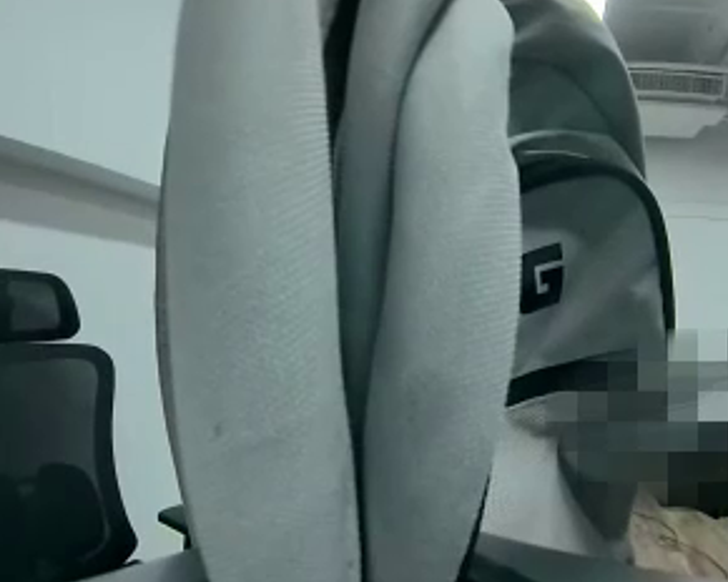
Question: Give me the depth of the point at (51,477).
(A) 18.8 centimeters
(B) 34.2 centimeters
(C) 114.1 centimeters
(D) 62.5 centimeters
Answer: D

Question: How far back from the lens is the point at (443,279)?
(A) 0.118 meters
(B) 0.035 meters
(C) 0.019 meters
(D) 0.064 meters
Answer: D

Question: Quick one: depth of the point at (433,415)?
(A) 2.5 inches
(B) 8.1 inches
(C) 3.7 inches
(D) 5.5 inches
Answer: A

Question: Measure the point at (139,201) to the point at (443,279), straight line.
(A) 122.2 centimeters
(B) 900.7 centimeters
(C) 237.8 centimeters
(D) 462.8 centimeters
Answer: A

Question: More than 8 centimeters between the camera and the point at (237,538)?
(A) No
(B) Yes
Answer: A

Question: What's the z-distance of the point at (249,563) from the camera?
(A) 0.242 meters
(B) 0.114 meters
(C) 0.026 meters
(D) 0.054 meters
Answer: D

